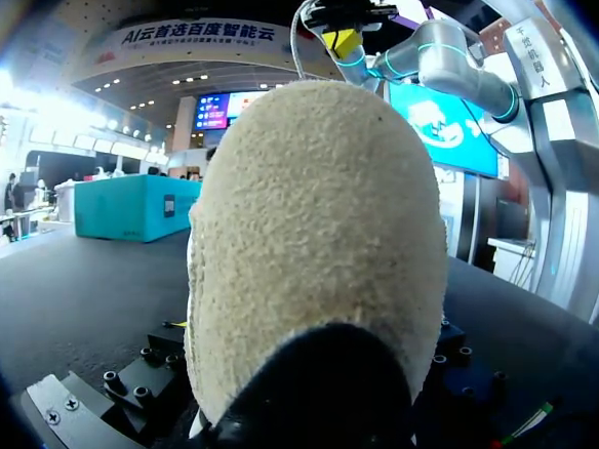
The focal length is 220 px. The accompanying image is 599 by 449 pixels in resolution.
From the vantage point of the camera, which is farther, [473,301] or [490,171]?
[490,171]

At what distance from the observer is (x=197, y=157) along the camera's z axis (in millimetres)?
4727

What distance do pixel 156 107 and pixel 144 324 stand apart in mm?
6804

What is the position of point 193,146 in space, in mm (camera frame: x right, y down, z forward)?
(-2834, -2095, 5030)

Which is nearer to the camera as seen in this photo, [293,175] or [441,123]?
[293,175]

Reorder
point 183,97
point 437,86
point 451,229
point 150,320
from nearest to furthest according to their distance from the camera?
point 150,320 → point 437,86 → point 451,229 → point 183,97

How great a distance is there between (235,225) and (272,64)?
6.49 meters

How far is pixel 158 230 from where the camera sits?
1.358 ft

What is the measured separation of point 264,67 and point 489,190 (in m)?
6.05

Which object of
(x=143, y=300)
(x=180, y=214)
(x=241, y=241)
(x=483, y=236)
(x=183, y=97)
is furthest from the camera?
(x=183, y=97)

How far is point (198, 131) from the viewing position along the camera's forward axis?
5.08 m

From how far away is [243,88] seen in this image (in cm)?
563.0

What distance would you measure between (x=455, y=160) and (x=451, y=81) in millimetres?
1350

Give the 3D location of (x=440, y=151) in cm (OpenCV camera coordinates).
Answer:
(104.6, -55.9, 130.9)

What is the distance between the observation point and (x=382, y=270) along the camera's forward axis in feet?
0.18

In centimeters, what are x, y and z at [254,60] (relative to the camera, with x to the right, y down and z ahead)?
(-124.6, -441.5, 455.2)

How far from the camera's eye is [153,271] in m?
0.24

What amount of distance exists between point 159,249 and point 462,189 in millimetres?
2204

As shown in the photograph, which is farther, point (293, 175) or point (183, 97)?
point (183, 97)

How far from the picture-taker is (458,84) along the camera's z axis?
29.1 cm

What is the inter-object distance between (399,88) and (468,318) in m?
1.74

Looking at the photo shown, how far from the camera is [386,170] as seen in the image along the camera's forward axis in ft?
0.19

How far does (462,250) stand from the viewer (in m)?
1.61
